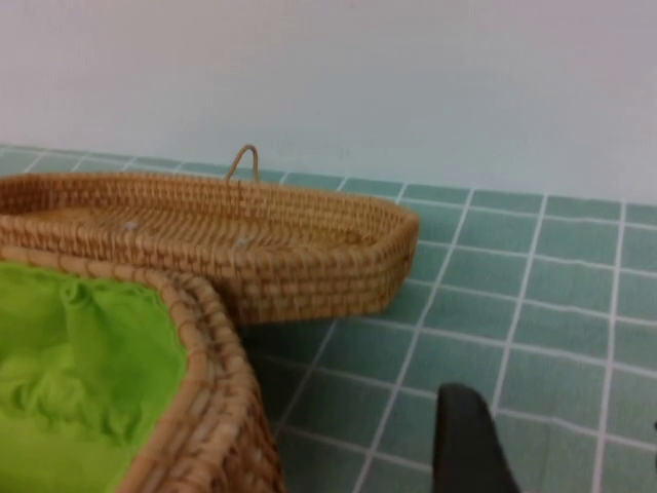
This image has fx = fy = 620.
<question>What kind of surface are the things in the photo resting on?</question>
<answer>They are on a green surface marked with a grid of pale lines.</answer>
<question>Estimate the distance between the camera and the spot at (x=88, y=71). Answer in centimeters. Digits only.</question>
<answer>49.0</answer>
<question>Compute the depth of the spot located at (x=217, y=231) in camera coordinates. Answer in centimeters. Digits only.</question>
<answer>37.1</answer>
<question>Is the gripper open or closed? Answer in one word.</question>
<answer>Open</answer>
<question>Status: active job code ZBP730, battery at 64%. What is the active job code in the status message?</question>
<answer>The active job code is ZBP730.</answer>
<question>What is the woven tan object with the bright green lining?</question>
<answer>A wicker basket</answer>
